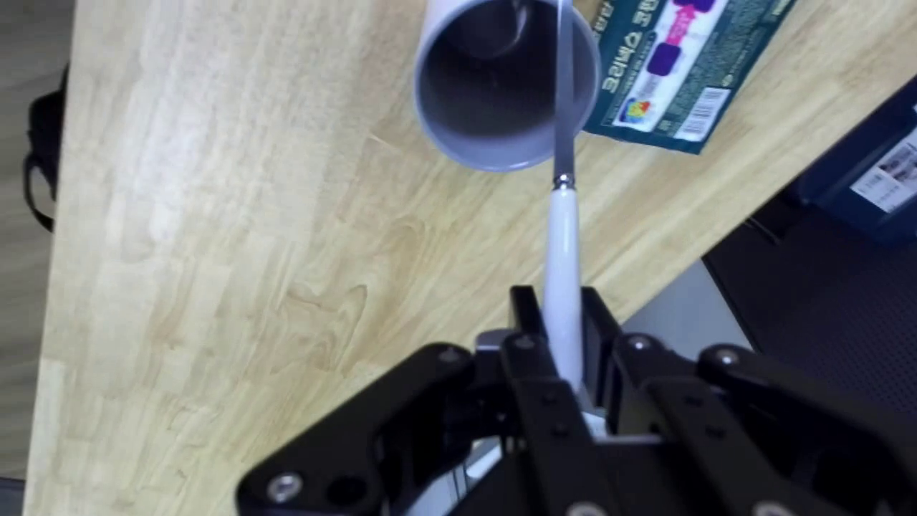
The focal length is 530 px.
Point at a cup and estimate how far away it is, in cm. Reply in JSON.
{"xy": [488, 41], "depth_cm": 34.1}
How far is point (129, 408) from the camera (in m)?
0.62
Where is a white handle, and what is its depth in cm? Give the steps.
Pixel: (562, 307)
Opposite edges: (544, 290), (579, 289)
Size in the image = √((579 - 544)² + (290 - 289)²) = 35 px
True size ≈ 1.0 cm
Depth = focal length · true size / size in the image = 530 · 1.0 / 35 = 15.1 cm
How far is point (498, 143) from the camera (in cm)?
27.5
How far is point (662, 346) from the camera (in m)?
0.13
